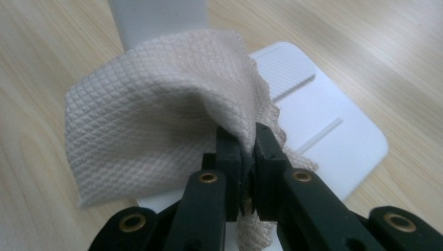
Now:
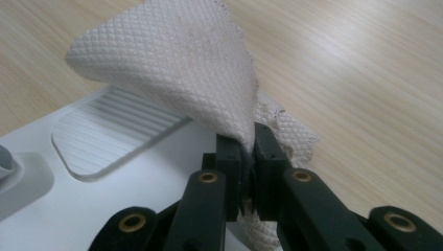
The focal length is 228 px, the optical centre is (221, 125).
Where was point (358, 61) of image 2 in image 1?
[401, 69]
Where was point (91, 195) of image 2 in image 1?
hidden
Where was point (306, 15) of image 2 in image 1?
[361, 29]
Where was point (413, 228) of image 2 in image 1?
on the gripper
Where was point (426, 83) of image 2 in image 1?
out of view
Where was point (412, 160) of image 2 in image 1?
out of view
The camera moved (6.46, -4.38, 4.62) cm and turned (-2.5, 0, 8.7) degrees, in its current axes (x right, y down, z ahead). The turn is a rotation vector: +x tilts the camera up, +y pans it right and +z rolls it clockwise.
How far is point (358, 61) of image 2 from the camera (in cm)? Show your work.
In image 1: (401, 69)
Lens distortion: small
Corrected for the turn = (401, 69) rotated by (2.5, 0, -8.7) degrees = (392, 31)
Parallax in x = 392 − 358 = 34 px
Pixels from centre = 392 − 221 = 171 px
Depth = (focal length × move right − pixels from centre × move ahead) ÷ parallax = (228 × 6.46 − 171 × 4.62) ÷ 34 = (1472.88 − 790.02) ÷ 34 = 682.86 ÷ 34 = 20.1 cm
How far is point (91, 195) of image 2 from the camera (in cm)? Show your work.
In image 1: hidden, so can't triangulate
Depth ≈ 10.3 cm
